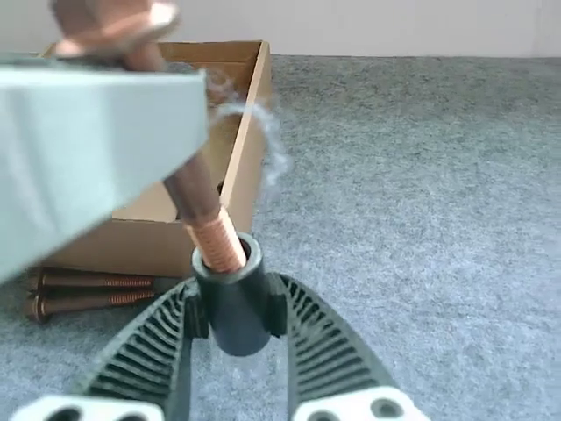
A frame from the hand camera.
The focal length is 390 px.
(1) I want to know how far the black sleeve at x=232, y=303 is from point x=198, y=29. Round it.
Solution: Looks like 0.39 m.
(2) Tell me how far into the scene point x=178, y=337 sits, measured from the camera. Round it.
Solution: About 0.10 m.
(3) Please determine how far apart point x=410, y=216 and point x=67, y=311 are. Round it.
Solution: It's about 0.24 m.
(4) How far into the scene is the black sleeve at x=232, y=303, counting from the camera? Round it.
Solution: The camera is 0.11 m from the black sleeve at x=232, y=303.
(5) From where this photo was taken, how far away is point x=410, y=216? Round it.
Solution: Maybe 0.28 m.
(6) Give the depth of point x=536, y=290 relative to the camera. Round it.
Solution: 0.24 m from the camera.
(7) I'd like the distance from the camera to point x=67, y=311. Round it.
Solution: 0.25 m.
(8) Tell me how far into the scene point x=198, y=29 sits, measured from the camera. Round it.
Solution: 0.42 m from the camera.
